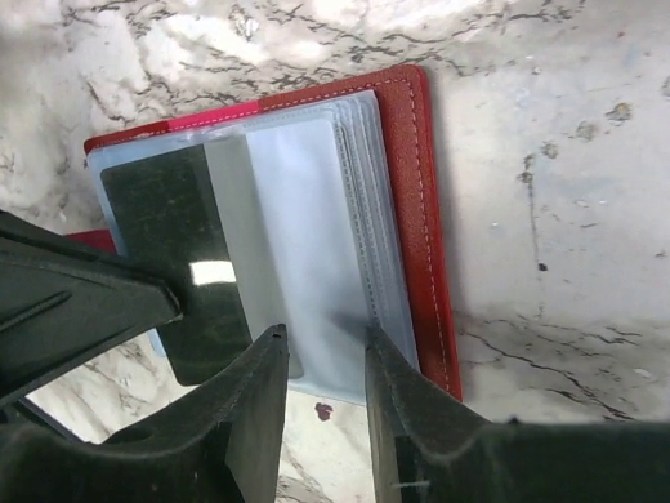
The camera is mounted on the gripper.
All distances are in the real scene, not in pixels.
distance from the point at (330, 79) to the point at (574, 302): 9 centimeters
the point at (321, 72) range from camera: 15 centimeters
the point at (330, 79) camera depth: 15 centimeters
